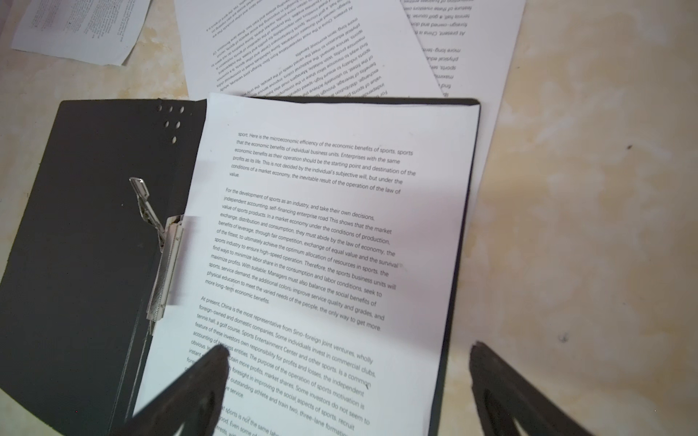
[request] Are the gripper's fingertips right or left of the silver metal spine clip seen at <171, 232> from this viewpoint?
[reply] Right.
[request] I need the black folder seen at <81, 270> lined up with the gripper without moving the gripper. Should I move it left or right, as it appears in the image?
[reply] Right.
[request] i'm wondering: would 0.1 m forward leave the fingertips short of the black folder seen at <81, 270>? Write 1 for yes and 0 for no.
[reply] 1
